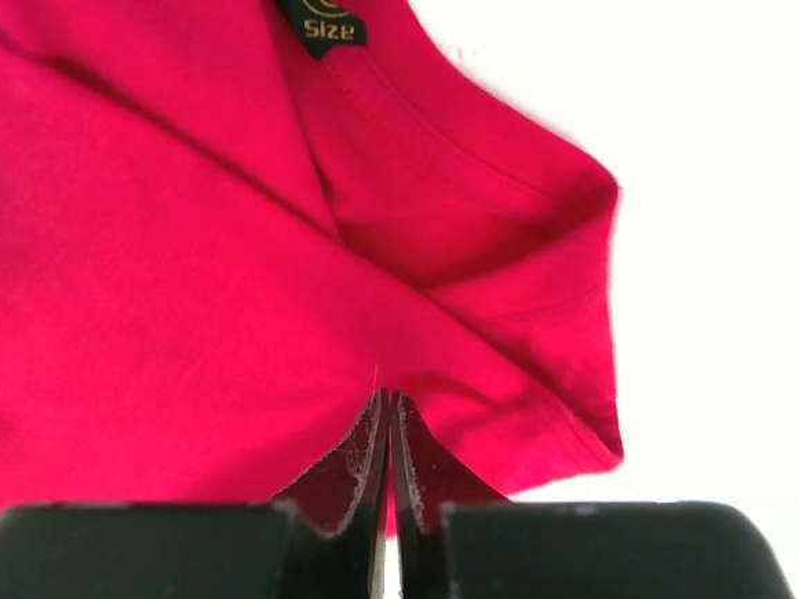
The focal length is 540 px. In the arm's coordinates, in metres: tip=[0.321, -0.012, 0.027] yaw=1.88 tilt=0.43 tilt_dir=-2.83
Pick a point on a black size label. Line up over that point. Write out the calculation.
Black size label: pixel (323, 26)
Going straight down, the gripper lands at: (388, 389)
Gap right in the picture ≈ -0.014 m
Gap up in the picture ≈ 0.094 m
Picture right, in the arm's axes = (cos(yaw), sin(yaw)) = (cos(1.88), sin(1.88)) = (-0.304, 0.953)
Picture up, in the arm's axes = (-sin(yaw), cos(yaw)) = (-0.953, -0.304)
Move = gap right * picture right + gap up * picture up = -0.014 * (-0.304, 0.953) + 0.094 * (-0.953, -0.304) = (-0.085, -0.042) m
Target = tip + move = (0.321, -0.012) + (-0.085, -0.042) = (0.236, -0.054) m
Length of the move = sqrt((-0.085)^2 + (-0.042)^2) = 0.095 m
Lined up to begin with (within 0.02 m)? 0.095 >= 0.02, so no
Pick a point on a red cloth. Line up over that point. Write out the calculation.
Red cloth: pixel (227, 233)
Going straight down, the gripper lands at: (388, 389)
Gap right in the picture ≈ -0.042 m
Gap up in the picture ≈ 0.046 m
Picture right, in the arm's axes = (cos(yaw), sin(yaw)) = (cos(1.88), sin(1.88)) = (-0.304, 0.953)
Picture up, in the arm's axes = (-sin(yaw), cos(yaw)) = (-0.953, -0.304)
Move = gap right * picture right + gap up * picture up = -0.042 * (-0.304, 0.953) + 0.046 * (-0.953, -0.304) = (-0.031, -0.054) m
Target = tip + move = (0.321, -0.012) + (-0.031, -0.054) = (0.290, -0.066) m
Length of the move = sqrt((-0.031)^2 + (-0.054)^2) = 0.062 m
Lined up to begin with (within 0.02 m)? 0.062 >= 0.02, so no
